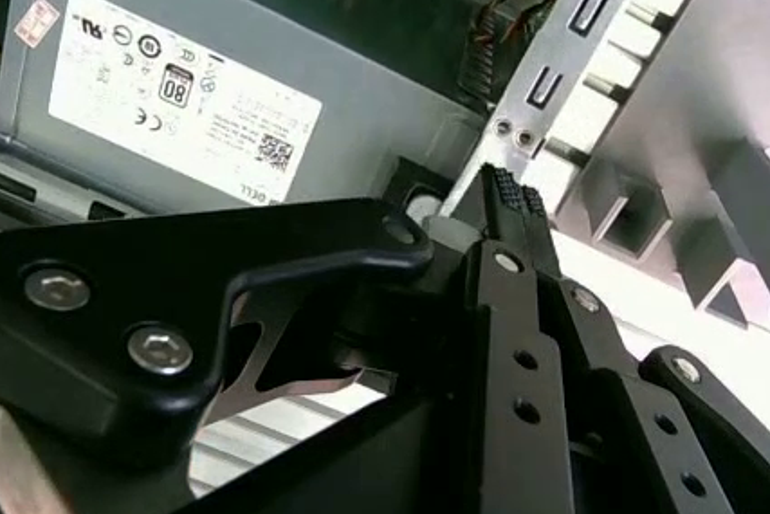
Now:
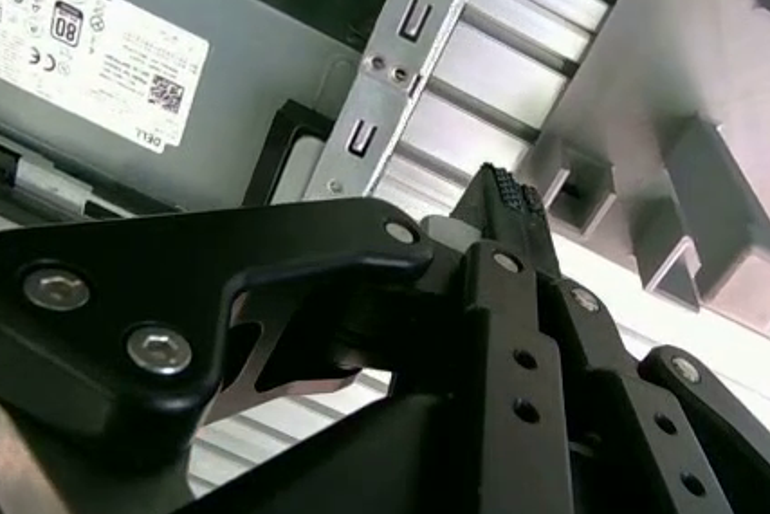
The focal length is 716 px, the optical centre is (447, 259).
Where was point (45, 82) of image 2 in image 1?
[151, 141]
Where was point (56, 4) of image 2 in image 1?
[167, 67]
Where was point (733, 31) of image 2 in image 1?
out of view
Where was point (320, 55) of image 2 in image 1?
[434, 114]
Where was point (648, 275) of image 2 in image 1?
[699, 295]
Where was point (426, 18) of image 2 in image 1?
[555, 87]
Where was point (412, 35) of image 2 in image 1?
[539, 102]
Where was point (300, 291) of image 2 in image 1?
on the gripper
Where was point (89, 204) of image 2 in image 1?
hidden
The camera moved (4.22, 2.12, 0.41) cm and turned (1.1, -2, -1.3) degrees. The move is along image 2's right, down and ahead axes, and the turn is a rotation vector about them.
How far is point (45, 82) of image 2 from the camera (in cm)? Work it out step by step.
Match in image 1: (151, 141)
Lens distortion: small
Corrected for the turn = (151, 141) rotated by (-1.1, 2, 1.3) degrees = (183, 150)
Shift in x = 183 - 45 = 138 px
Pixels from centre = 183 - 447 = -264 px
Depth = (focal length × move right - pixels from centre × move ahead) / shift = (716 × 4.22 - (-264) × 0.41) / 138 = (3021.52 - (-108.24)) / 138 = 3129.76 / 138 = 22.7 cm
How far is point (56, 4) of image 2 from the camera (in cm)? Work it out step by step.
Match in image 1: (167, 67)
Lens distortion: small
Corrected for the turn = (167, 67) rotated by (-1.1, 2, 1.3) degrees = (201, 78)
Shift in x = 201 - 56 = 145 px
Pixels from centre = 201 - 447 = -246 px
Depth = (focal length × move right - pixels from centre × move ahead) / shift = (716 × 4.22 - (-246) × 0.41) / 145 = (3021.52 - (-100.86)) / 145 = 3122.38 / 145 = 21.5 cm
